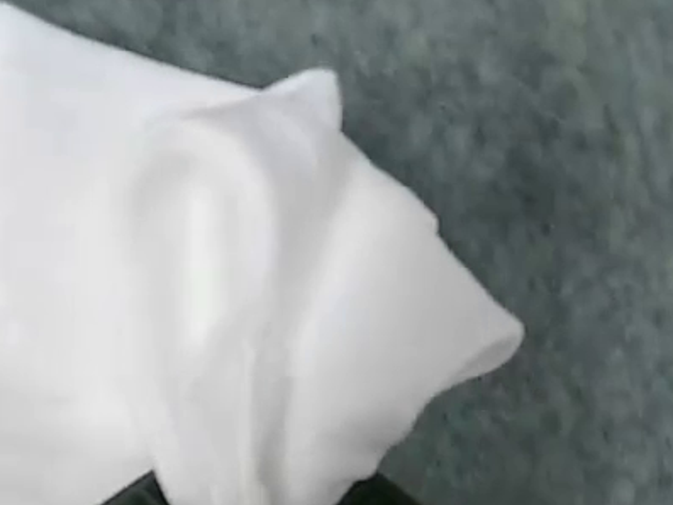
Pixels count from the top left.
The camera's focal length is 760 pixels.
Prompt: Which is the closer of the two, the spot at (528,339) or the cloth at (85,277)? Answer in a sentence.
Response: Between the spot at (528,339) and the cloth at (85,277), the one that comes first in depth is the cloth at (85,277).

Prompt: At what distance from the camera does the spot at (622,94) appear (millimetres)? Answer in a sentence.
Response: As far as I can tell, the spot at (622,94) is 183 mm from the camera.

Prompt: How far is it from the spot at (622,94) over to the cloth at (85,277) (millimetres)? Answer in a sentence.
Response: As the crow flies, the spot at (622,94) to the cloth at (85,277) is 129 mm.

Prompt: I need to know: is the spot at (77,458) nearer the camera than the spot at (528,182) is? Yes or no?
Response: Yes.

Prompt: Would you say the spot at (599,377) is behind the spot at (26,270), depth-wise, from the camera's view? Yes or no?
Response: Yes.

